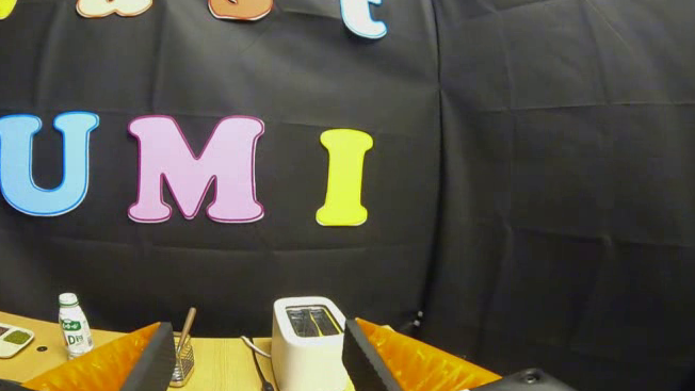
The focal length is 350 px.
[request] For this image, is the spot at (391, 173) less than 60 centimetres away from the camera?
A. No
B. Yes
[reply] A. No
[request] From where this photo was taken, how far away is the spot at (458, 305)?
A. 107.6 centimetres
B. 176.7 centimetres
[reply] A. 107.6 centimetres
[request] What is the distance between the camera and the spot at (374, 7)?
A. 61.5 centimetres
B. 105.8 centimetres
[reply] B. 105.8 centimetres
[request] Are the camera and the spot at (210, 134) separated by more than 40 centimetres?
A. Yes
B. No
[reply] A. Yes
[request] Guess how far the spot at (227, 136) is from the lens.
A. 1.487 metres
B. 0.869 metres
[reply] B. 0.869 metres
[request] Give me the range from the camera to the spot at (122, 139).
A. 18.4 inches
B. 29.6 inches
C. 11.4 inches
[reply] B. 29.6 inches
